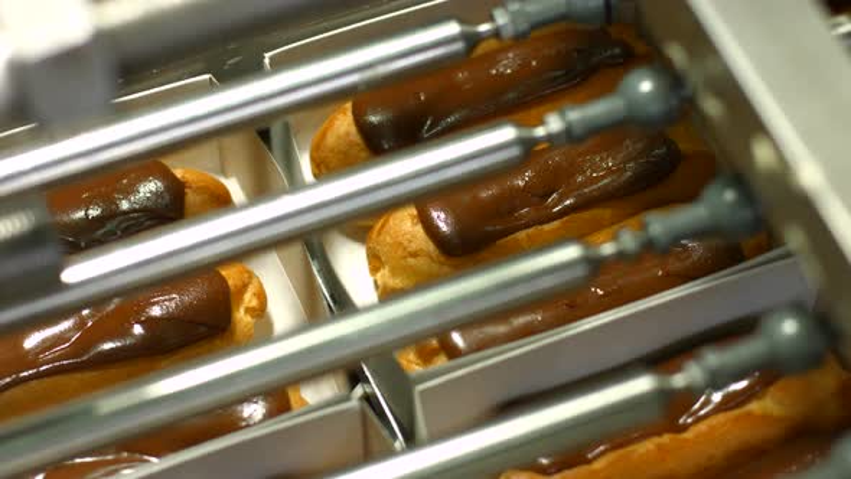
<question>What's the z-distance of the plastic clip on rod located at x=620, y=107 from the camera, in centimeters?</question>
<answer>45.4 centimeters</answer>
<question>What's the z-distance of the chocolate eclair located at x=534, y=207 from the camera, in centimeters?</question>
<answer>61.9 centimeters</answer>
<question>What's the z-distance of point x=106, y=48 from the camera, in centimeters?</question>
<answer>40.1 centimeters</answer>
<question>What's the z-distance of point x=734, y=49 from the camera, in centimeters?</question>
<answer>42.1 centimeters</answer>
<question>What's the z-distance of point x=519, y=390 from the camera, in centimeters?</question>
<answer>57.2 centimeters</answer>
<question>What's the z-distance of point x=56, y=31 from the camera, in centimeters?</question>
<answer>39.5 centimeters</answer>
